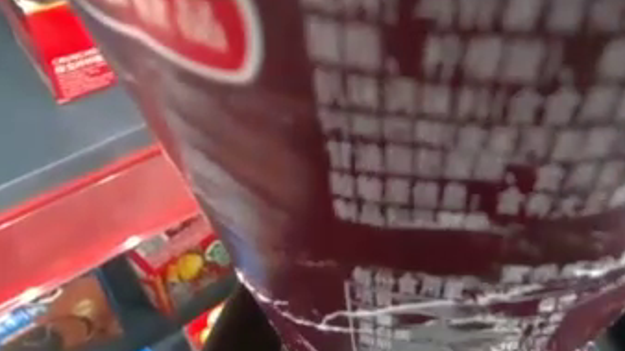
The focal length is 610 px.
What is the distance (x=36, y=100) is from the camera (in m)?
0.30

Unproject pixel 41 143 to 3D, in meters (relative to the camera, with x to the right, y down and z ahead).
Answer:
(-0.118, -0.014, 0.281)

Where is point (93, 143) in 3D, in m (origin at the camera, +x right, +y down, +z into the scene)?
(-0.097, -0.014, 0.283)

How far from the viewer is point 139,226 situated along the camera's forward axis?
0.29 m

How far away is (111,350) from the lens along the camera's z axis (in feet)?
2.09

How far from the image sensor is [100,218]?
0.924ft

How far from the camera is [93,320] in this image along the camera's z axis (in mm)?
620

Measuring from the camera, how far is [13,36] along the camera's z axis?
321mm

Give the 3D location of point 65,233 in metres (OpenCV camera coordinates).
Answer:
(-0.107, 0.026, 0.275)

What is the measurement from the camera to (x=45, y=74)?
0.29 m

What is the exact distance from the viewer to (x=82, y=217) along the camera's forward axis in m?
0.28

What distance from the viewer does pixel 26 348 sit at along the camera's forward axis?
598 mm
